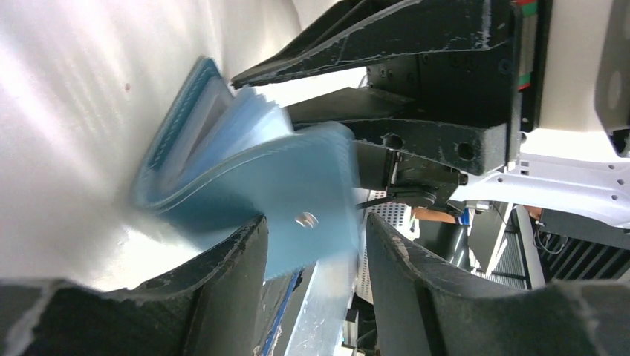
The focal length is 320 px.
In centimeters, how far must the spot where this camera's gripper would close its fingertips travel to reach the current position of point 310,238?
1.2

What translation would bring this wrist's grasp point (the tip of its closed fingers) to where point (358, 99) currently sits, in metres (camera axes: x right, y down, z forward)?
(0.023, -0.061, 0.023)

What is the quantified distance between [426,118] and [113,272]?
0.13 m

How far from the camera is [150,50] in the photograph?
4.55 inches

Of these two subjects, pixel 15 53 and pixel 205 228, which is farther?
pixel 205 228

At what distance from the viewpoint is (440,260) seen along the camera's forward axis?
8.8 centimetres

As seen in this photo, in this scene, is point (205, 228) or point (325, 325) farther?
point (325, 325)

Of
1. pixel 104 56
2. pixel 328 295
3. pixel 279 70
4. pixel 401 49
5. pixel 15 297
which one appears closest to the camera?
pixel 15 297

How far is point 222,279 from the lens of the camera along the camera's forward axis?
7.8cm

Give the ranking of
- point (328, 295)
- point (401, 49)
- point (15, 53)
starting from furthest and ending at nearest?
point (328, 295), point (401, 49), point (15, 53)

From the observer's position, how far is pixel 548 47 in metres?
0.11

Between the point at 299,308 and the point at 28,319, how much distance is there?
33.7cm

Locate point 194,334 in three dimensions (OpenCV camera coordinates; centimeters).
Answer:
(-2.4, 3.0, 6.1)

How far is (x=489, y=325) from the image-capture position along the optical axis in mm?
47

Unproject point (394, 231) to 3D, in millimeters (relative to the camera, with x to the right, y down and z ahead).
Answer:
(27, 19, 116)

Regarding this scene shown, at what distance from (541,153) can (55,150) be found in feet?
1.36

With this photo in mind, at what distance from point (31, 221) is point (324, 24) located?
14.9 cm

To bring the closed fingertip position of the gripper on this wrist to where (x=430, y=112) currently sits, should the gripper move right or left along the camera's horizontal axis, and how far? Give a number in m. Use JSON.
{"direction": "right", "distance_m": 0.051}

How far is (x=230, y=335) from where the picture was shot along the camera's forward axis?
8.5 cm

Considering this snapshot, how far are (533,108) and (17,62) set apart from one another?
163mm

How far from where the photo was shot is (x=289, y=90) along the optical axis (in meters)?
0.24

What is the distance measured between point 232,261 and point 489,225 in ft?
3.51

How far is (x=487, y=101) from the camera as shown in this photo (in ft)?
0.41

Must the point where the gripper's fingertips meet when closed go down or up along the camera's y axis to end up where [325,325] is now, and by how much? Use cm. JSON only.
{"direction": "down", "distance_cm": 22.0}

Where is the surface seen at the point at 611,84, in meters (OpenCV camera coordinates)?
(0.095, -0.031, 0.104)

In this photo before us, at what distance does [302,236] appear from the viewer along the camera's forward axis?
15.4 centimetres
